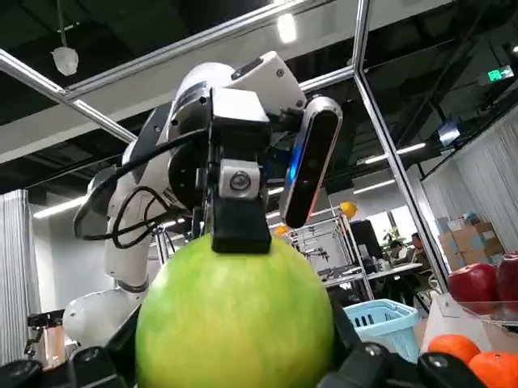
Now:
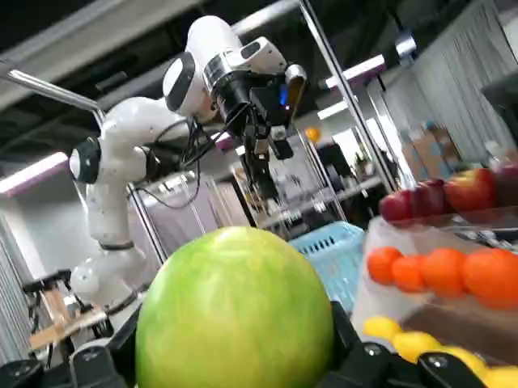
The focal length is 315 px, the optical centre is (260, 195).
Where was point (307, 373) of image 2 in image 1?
on the gripper
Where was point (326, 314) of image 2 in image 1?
on the gripper
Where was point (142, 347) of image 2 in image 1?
on the gripper
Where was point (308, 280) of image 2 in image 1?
moved
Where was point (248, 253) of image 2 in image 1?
moved
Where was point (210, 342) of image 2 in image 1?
moved
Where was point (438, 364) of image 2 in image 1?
on the gripper
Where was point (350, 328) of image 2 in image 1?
on the gripper
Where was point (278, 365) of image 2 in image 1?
moved
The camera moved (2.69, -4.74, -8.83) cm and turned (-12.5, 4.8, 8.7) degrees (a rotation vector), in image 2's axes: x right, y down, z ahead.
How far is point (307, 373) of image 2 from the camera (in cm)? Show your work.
Match in image 1: it moves with the camera, so can't triangulate
Estimated depth ≈ 10.2 cm
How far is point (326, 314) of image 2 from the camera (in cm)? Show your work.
Match in image 1: it moves with the camera, so can't triangulate
Estimated depth ≈ 11.8 cm
